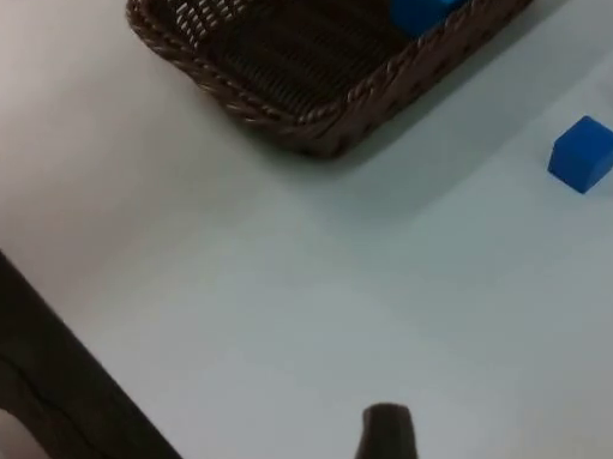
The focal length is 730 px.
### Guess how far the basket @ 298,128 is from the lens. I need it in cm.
41.1

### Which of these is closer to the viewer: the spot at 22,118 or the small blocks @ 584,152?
small blocks @ 584,152

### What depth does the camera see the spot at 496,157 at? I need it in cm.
47.7

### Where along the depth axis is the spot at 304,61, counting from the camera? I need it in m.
0.528

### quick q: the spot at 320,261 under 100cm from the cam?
yes

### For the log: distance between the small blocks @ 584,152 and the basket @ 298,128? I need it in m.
0.173

